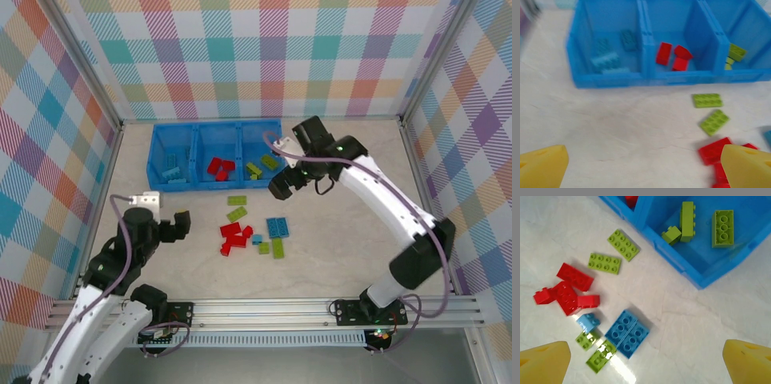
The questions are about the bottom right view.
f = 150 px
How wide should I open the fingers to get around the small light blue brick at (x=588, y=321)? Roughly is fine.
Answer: 3 centimeters.
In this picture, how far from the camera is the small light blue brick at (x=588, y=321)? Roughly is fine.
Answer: 28 centimeters.
